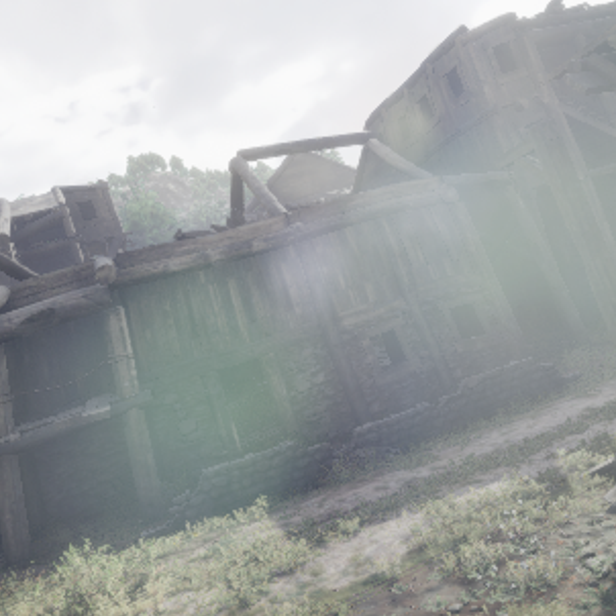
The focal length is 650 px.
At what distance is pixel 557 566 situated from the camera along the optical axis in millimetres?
7076

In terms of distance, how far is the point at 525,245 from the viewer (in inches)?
930

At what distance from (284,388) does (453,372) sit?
456cm

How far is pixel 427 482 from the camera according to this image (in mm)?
10211

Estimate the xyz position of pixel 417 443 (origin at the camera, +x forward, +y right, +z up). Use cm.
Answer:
(1332, 219, -252)

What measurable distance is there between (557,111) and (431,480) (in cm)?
1437

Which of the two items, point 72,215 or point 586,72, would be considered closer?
point 586,72

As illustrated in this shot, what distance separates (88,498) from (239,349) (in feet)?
14.5

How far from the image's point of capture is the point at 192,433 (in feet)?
53.1

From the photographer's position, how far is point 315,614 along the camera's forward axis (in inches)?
293

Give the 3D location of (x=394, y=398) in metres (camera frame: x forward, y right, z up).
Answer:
(17.32, 2.30, -2.17)

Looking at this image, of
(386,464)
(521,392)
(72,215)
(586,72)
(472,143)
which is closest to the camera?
(586,72)

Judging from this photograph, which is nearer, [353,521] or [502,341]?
[353,521]

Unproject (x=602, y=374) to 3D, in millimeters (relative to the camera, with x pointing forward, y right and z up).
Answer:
(14093, 6401, -1344)

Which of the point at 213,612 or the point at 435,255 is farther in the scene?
the point at 435,255

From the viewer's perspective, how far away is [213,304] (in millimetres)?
16624

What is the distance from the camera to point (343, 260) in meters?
17.4

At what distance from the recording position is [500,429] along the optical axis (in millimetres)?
12471

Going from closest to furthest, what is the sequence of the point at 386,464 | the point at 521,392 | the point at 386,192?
the point at 386,464
the point at 521,392
the point at 386,192

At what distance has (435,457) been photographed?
11.7 metres

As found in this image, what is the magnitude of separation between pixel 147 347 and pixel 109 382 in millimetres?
1100

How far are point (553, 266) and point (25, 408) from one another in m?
14.1

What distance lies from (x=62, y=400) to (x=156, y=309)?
9.06 feet
